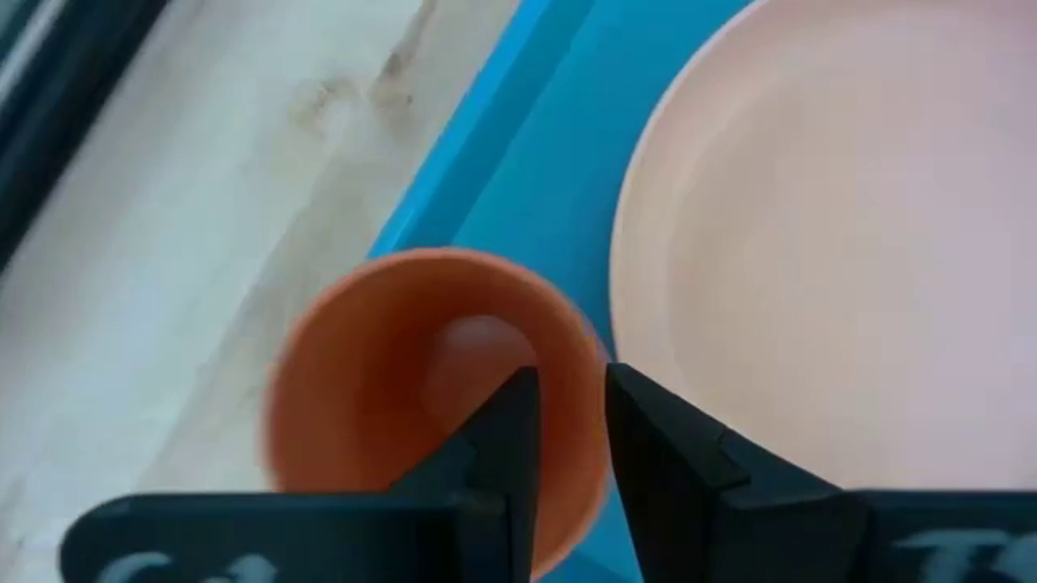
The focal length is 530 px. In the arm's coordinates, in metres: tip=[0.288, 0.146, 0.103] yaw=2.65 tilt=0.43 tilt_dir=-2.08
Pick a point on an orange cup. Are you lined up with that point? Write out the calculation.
Orange cup: pixel (431, 404)
Where the gripper would land: (547, 365)
Gap right in the picture ~ -0.038 m
Gap up in the picture ~ -0.010 m
Picture right, in the arm's axes = (cos(yaw), sin(yaw)) = (cos(2.65), sin(2.65)) = (-0.882, 0.472)
Picture up, in the arm's axes = (-sin(yaw), cos(yaw)) = (-0.472, -0.882)
Move = gap right * picture right + gap up * picture up = -0.038 * (-0.882, 0.472) + (-0.010) * (-0.472, -0.882) = (0.038, -0.009) m
New position = tip + move = (0.288, 0.146) + (0.038, -0.009) = (0.326, 0.137) m
Distance to move = sqrt(0.038**2 + (-0.009)**2) = 0.039 m
Lined up (within 0.02 m)? 0.039 >= 0.02, so no
